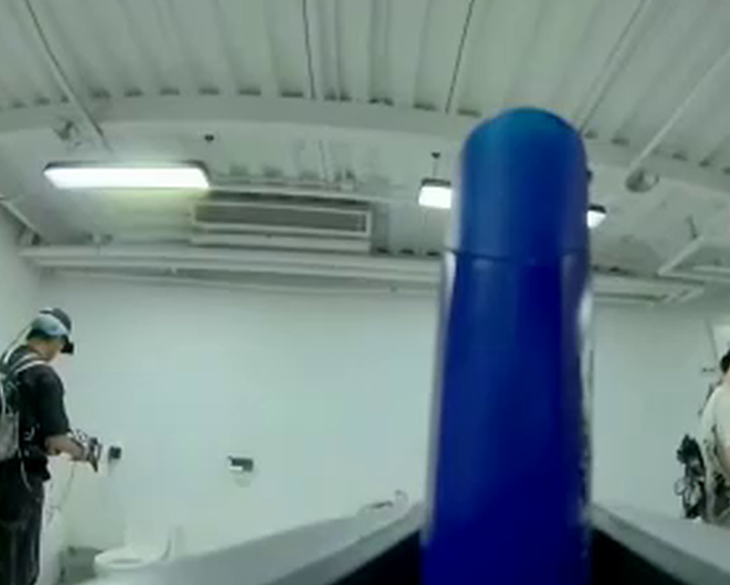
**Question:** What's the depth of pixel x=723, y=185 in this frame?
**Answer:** It's 74 in away.

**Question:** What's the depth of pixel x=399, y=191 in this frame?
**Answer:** It's 106 in away.

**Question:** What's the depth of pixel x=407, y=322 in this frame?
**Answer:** It's 131 in away.

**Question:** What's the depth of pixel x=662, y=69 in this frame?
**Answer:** It's 57 in away.

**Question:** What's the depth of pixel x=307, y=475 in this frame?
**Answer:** It's 114 in away.

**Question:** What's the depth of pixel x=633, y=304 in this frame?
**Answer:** It's 130 in away.

